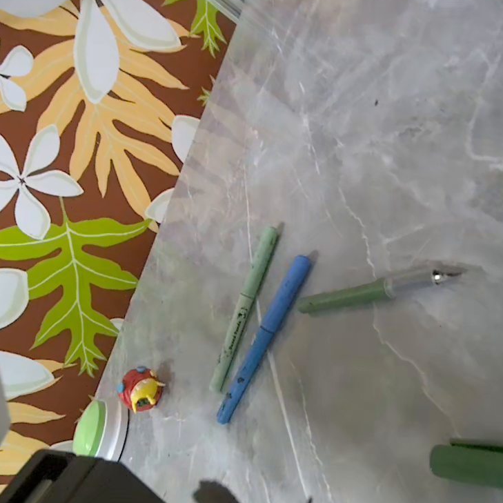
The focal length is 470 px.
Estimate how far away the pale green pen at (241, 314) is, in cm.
36.7
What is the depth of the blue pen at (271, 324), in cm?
34.7
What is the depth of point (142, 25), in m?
0.674
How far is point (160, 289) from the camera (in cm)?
57.7
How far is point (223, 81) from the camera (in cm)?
63.5
